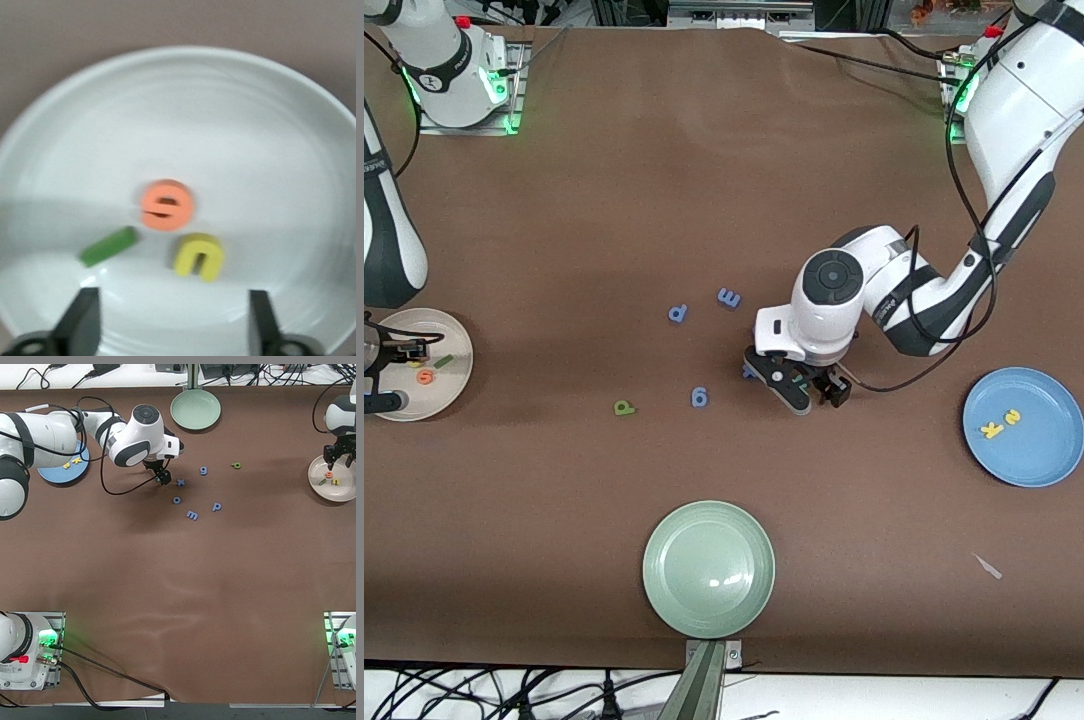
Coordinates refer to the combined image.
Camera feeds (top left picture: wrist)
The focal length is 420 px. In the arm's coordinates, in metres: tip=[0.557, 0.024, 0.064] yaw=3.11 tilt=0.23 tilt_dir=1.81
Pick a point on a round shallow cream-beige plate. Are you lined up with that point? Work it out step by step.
Round shallow cream-beige plate: pixel (288, 158)
Where the gripper would land: (175, 234)
Gap right in the picture ≈ 0.057 m
Gap up in the picture ≈ 0.042 m
Picture right, in the arm's axes = (cos(yaw), sin(yaw)) = (cos(3.11), sin(3.11)) = (-1.000, 0.032)
Picture up, in the arm's axes = (-sin(yaw), cos(yaw)) = (-0.032, -1.000)
Move = gap right * picture right + gap up * picture up = 0.057 * (-1.000, 0.032) + 0.042 * (-0.032, -1.000) = (-0.058, -0.040) m
Goal = tip + move = (0.557, 0.024) + (-0.058, -0.040) = (0.499, -0.016) m
Distance to move = sqrt((-0.058)^2 + (-0.040)^2) = 0.070 m
Lined up (within 0.02 m)? 0.070 >= 0.02, so no
